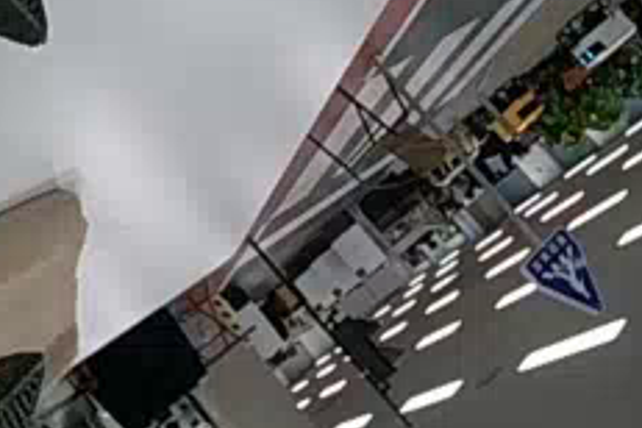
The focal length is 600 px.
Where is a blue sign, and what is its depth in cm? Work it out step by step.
Location: (554, 268)
Endpoints: (541, 248), (602, 309)
Size in the image = √((602 − 541)² + (309 − 248)²) = 86 px
True size ≈ 46.5 cm
Depth = focal length × true size / size in the image = 600 × 46.5 / 86 = 324.4 cm
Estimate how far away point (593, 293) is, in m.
3.421
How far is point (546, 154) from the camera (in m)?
9.280
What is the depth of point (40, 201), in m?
0.419
